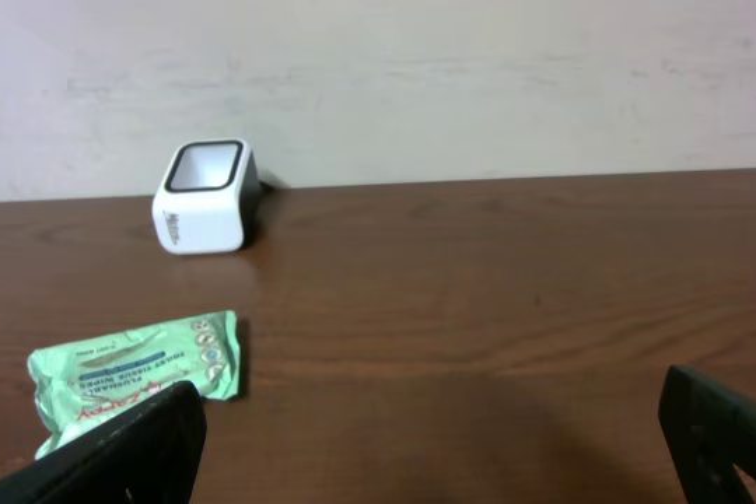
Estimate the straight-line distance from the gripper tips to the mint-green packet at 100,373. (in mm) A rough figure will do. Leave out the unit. 284
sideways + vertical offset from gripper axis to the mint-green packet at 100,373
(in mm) 206 left and 119 down
